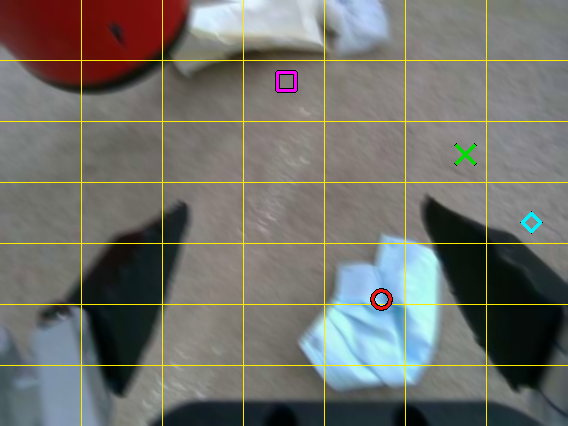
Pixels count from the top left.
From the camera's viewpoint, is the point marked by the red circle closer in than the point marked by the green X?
yes

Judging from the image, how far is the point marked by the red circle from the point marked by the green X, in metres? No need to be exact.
0.19 m

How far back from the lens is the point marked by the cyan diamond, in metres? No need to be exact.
0.28 m

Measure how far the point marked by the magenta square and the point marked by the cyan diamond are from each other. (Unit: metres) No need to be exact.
0.30 m

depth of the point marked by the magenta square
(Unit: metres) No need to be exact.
0.40 m

